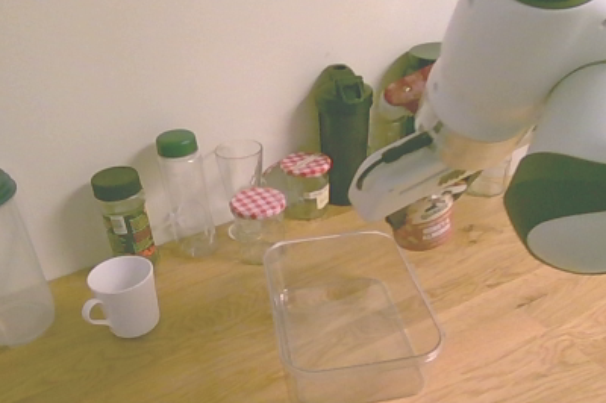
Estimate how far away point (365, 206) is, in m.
0.529
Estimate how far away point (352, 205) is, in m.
0.554
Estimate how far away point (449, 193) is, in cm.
66.1
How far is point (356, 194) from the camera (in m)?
0.534
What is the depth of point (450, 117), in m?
0.446
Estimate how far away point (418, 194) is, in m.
0.558
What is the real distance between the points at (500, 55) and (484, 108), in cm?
4.9
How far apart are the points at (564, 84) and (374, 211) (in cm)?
19.1
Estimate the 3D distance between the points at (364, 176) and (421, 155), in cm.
5.5
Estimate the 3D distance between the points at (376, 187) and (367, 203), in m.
0.023
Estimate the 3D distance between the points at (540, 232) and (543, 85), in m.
0.098
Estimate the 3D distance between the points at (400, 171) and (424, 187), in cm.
5.5
